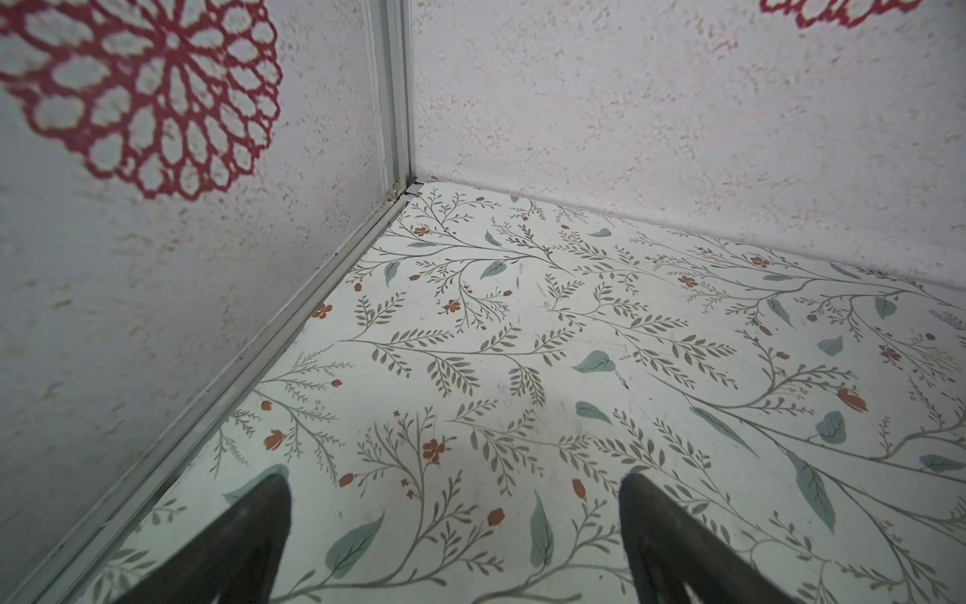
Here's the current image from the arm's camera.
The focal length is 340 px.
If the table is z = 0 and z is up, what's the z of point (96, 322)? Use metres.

0.045m

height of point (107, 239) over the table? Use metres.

0.079m

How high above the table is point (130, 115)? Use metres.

0.128m

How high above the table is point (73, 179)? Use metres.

0.111m

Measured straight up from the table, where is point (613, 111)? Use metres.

0.077m

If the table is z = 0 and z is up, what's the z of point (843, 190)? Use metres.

0.035m

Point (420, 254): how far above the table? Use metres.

0.000m

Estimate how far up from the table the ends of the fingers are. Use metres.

0.093m

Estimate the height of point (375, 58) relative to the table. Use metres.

0.107m

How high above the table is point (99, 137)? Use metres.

0.124m

